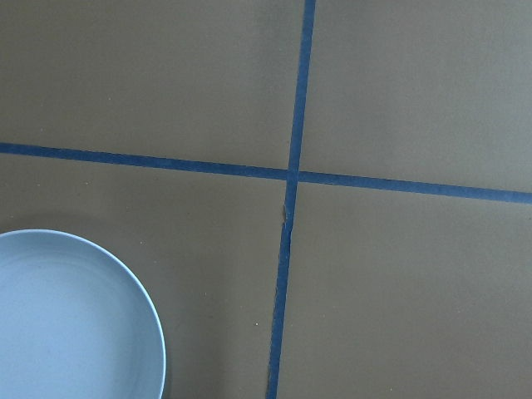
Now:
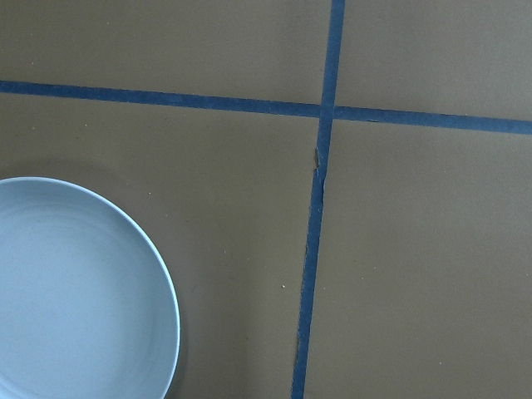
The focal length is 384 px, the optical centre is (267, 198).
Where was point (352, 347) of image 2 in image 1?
[316, 377]
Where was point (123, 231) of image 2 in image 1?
[116, 276]
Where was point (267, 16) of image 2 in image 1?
[244, 97]
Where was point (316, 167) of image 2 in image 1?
[284, 221]
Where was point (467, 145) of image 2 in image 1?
[406, 204]
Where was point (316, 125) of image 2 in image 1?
[283, 186]
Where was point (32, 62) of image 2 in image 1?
[40, 129]
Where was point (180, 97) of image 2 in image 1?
[170, 161]
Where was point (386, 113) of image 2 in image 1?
[340, 177]
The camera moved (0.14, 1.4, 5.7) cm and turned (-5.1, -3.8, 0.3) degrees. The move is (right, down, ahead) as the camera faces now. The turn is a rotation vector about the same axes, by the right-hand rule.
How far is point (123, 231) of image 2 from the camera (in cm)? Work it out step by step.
In image 1: (116, 276)
Lens distortion: small
With the camera's turn undone = (116, 276) rotated by (5.1, 3.8, -0.3) degrees = (147, 240)
Parallax in x = 147 - 123 = 24 px
Pixels from centre = 147 - 267 = -120 px
Depth = (focal length * move right - pixels from centre * move ahead) / parallax = (384 * 0.14 - (-120) * 5.7) / 24 = (53.76 - (-684)) / 24 = 737.76 / 24 = 30.7 cm
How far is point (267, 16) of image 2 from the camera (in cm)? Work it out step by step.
In image 1: (244, 97)
Lens distortion: small
With the camera's turn undone = (244, 97) rotated by (5.1, 3.8, -0.3) degrees = (269, 60)
Parallax in y = 60 - 16 = 44 px
Pixels from centre = 60 - 198 = -138 px
Depth = (focal length * move down - pixels from centre * move ahead) / parallax = (384 * 1.4 - (-138) * 5.7) / 44 = (537.6 - (-786.6)) / 44 = 1324.2 / 44 = 30.1 cm
